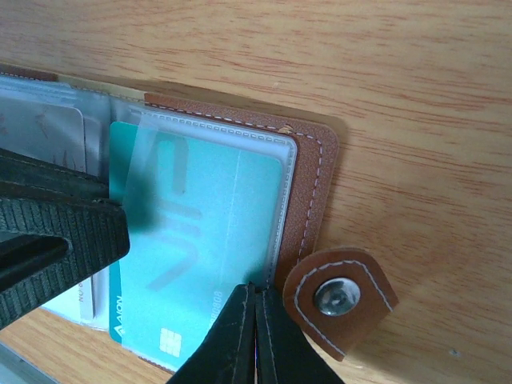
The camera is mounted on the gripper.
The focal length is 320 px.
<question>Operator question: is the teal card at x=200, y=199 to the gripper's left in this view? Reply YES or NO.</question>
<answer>YES.</answer>
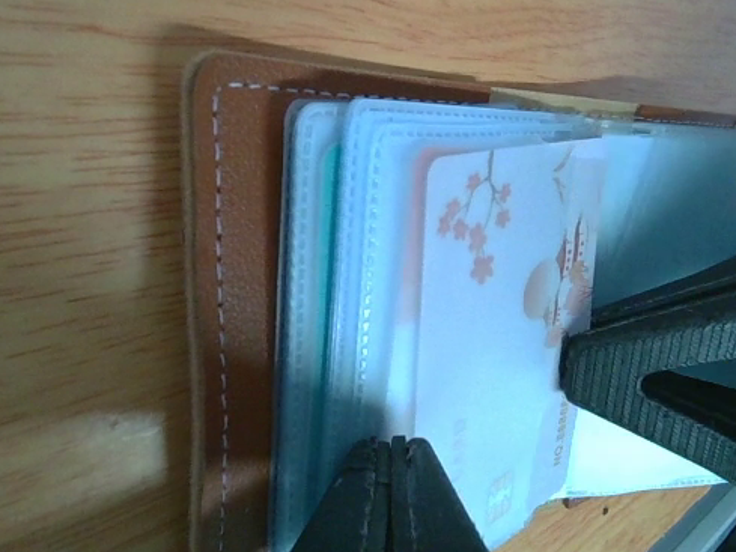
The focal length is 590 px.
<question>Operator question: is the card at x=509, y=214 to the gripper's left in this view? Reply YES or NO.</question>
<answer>NO.</answer>
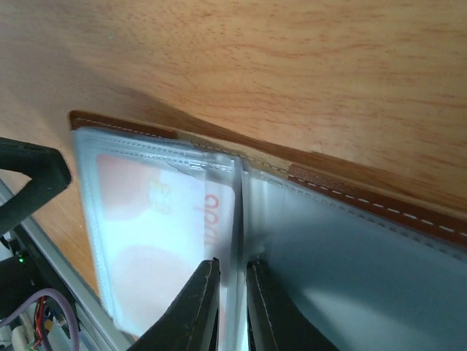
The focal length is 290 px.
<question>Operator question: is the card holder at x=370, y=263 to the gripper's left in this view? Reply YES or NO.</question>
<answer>NO.</answer>
